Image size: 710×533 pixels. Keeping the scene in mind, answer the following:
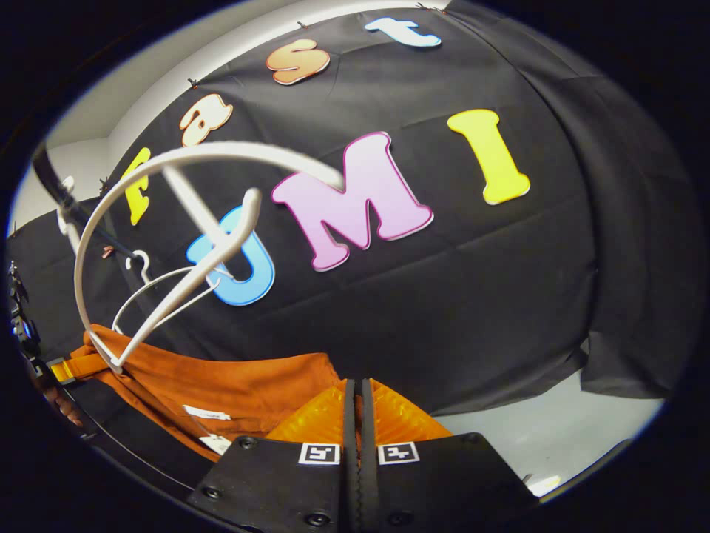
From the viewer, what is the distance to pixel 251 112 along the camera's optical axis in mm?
545

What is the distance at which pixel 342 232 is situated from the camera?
0.619 meters

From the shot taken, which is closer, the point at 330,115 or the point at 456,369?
the point at 330,115

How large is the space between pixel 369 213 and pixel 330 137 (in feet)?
0.871

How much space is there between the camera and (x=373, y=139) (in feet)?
1.756

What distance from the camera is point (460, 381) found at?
0.805m

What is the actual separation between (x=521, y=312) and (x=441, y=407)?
67.5cm

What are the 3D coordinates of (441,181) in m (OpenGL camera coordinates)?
(0.221, 0.249, -0.549)

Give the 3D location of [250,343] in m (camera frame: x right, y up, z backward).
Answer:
(-0.400, -0.329, -0.799)

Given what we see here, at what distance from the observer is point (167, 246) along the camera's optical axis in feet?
2.300

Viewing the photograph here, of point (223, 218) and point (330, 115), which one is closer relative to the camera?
point (330, 115)

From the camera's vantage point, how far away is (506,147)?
1.586ft

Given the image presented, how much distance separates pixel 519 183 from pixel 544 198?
10.6 centimetres

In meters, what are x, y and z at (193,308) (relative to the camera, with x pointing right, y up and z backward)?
(-0.631, -0.180, -0.757)

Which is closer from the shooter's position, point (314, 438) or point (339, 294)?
point (314, 438)

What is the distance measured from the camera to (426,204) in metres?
0.572

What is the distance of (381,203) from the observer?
0.584 metres

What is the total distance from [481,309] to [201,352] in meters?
1.085

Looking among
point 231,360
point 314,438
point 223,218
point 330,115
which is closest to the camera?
point 314,438

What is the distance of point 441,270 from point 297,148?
556mm

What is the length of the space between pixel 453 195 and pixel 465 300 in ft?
1.142

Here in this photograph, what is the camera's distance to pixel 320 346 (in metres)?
0.761

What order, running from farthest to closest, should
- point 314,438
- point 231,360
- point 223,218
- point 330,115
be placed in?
point 231,360
point 223,218
point 330,115
point 314,438
